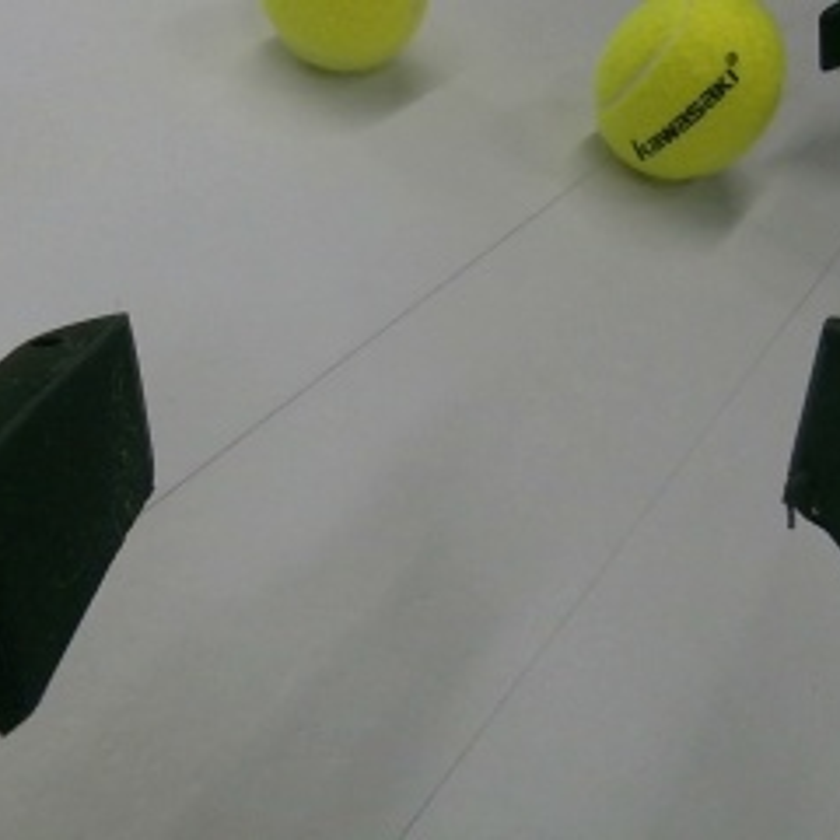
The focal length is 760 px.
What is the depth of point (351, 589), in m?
0.177
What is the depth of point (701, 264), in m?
0.274
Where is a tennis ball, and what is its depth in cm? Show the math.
Position in the image: (687, 82)
Edge pixels: (596, 89), (778, 89)
Apparent span = 778 - 596 = 182 px
Actual span ~ 6.2 cm
Depth = focal length * actual span / apparent span = 760 * 6.2 / 182 = 25.9 cm
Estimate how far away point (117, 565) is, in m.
0.170
